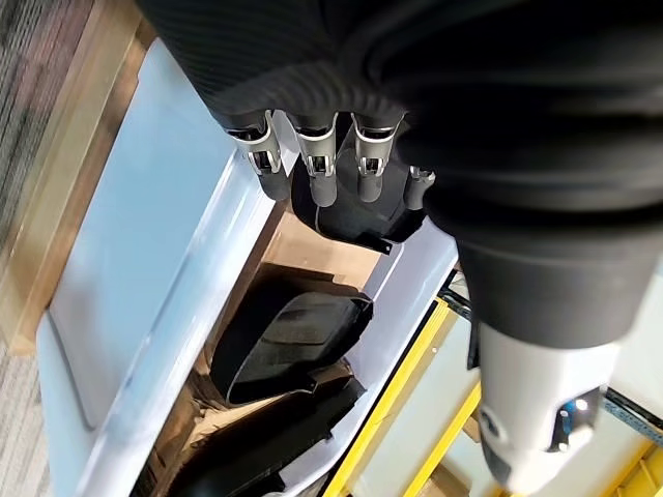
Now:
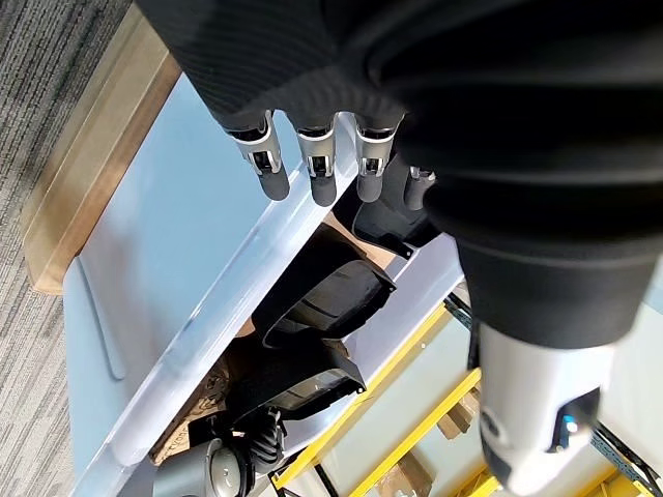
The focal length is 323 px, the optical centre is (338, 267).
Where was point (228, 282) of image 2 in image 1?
[176, 301]
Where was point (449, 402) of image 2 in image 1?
[469, 404]
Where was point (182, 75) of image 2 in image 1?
[128, 107]
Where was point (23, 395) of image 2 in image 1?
[25, 469]
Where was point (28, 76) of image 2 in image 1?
out of view
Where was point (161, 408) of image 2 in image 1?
[126, 460]
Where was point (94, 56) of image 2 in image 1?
[45, 108]
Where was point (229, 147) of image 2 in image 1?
[175, 164]
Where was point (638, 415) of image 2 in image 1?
out of view
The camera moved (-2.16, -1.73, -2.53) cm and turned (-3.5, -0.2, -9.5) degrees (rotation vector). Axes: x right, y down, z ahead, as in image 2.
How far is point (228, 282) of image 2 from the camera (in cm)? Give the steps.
Match in image 1: (176, 301)
Lens distortion: small
With the camera's turn undone = (176, 301) rotated by (3.5, 0.2, 9.5) degrees = (176, 254)
Shift in x = 176 − 228 = -52 px
Pixels from centre = 176 − 338 = -162 px
Depth = (focal length × move right − pixels from centre × move ahead) / shift = (323 × (-2.16) − (-162) × (-2.53)) / (-52) = (-697.68 − 409.86) / (-52) = -1107.54 / (-52) = 21.3 cm
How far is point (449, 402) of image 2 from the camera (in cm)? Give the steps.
Match in image 1: (469, 404)
Lens distortion: small
With the camera's turn undone = (469, 404) rotated by (3.5, 0.2, 9.5) degrees = (445, 401)
Shift in x = 445 − 449 = -4 px, too small to triangulate
Depth ≈ 130.8 cm
